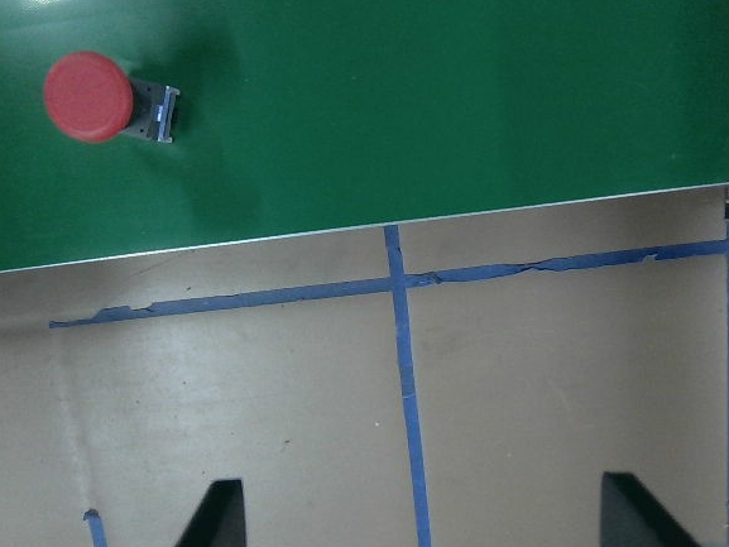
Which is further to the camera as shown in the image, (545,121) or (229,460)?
(229,460)

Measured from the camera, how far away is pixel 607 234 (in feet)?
1.338

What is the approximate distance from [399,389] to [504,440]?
0.088 metres

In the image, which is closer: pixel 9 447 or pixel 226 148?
pixel 226 148

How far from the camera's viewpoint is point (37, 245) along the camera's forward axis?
0.336 metres

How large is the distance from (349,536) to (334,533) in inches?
0.46

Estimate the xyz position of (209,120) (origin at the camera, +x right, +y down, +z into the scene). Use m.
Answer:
(-0.085, -0.084, 0.325)

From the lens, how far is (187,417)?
1.421 feet

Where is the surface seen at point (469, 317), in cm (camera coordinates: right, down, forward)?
(7.5, 3.2, 41.9)

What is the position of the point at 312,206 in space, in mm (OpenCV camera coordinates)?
(-29, -38, 333)

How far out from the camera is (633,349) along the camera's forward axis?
1.382 ft

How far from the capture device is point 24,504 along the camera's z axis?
0.445 metres

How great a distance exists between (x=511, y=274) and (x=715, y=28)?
0.617 feet

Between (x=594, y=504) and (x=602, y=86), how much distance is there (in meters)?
0.307

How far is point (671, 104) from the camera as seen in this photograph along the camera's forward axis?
0.322 m

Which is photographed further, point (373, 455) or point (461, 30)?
point (373, 455)

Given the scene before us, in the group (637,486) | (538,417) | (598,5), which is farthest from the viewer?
(538,417)

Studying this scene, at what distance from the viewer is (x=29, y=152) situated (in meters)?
0.327

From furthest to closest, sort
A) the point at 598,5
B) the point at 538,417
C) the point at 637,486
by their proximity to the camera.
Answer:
1. the point at 538,417
2. the point at 598,5
3. the point at 637,486

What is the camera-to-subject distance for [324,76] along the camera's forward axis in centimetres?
32.1

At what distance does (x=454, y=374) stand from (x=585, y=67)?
22.2 centimetres

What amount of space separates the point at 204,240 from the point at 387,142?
4.62 inches

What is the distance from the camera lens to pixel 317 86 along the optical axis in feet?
1.056
